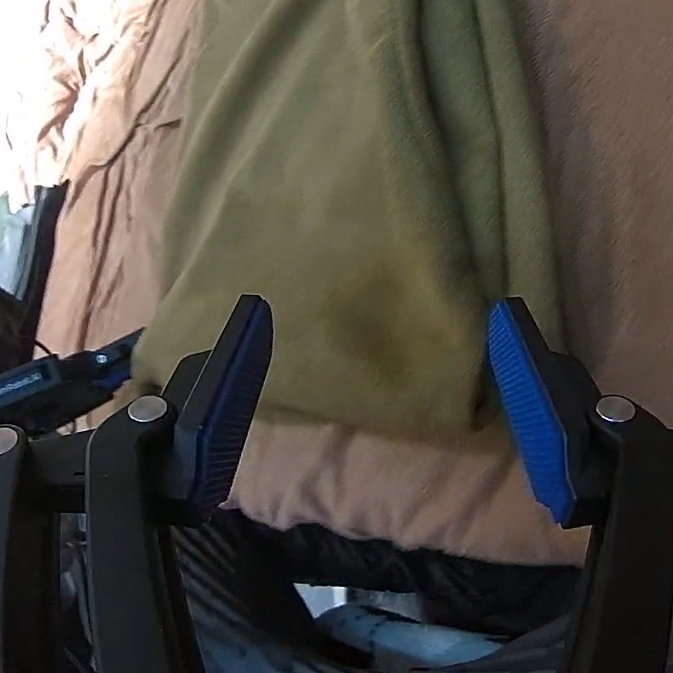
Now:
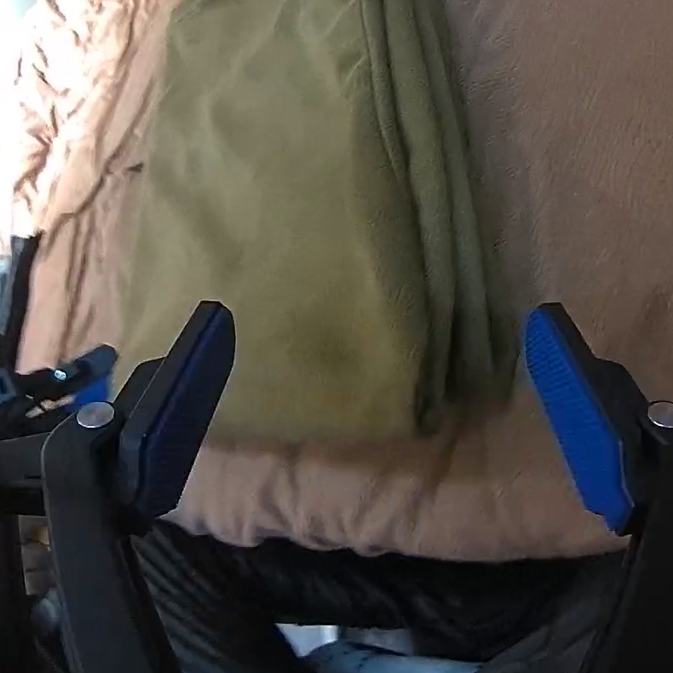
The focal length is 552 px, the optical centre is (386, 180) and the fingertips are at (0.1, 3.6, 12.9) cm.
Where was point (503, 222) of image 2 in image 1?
[581, 231]
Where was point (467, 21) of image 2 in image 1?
[544, 2]
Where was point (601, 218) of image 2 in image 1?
out of view
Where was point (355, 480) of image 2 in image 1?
[408, 481]
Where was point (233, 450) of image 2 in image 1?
[270, 430]
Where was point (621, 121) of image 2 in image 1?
out of view
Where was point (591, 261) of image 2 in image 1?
out of view
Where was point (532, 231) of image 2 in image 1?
[613, 244]
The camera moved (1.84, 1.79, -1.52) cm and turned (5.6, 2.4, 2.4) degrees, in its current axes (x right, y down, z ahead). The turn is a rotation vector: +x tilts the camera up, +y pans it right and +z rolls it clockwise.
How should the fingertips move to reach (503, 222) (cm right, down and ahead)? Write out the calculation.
Match in image 1: (581, 231)
Lens distortion: too large to triangulate
Estimated depth ≈ 20.2 cm
Right of the camera = (x - centre x) · depth / focal length = (503 - 386) · 20.2 / 552 = 4.3 cm
Down from the camera = (y - centre y) · depth / focal length = (222 - 180) · 20.2 / 552 = 1.5 cm
Offset = (right, down, depth) - fingertips = (4.3, 1.5, 20.2) - (0.1, 3.6, 12.9) = (4.2, -2.1, 7.3) cm
Is that point where the fingertips would close? no
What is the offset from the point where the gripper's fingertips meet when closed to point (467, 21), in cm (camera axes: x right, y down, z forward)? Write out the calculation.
Match in image 1: (544, 2)
Lens distortion: too large to triangulate
Estimated depth ≈ 25.6 cm
Right of the camera ≈ 3.9 cm
Down from the camera ≈ -7.6 cm
Offset = (right, down, depth) - fingertips = (3.9, -7.6, 25.6) - (0.1, 3.6, 12.9) = (3.8, -11.2, 12.7) cm
Is that point where the fingertips would close? no
